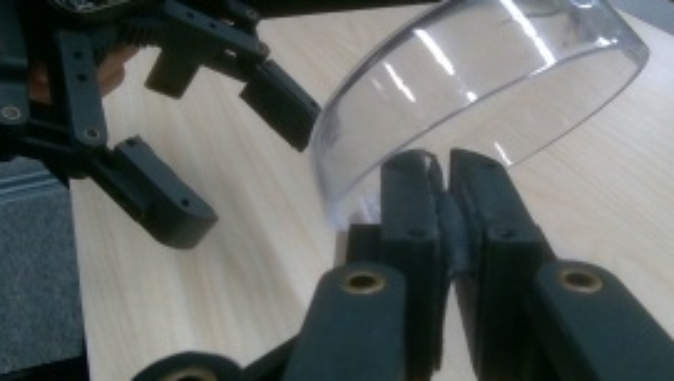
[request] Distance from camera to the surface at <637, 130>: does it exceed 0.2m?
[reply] Yes
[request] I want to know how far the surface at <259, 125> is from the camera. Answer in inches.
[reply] Depth: 14in.
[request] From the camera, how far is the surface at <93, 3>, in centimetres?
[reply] I'd estimate 20cm.
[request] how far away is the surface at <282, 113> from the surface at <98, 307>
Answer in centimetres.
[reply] Straight line: 12cm.
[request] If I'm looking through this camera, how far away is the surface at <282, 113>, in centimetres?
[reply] Roughly 25cm.
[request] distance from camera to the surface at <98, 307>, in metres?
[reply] Looks like 0.25m.
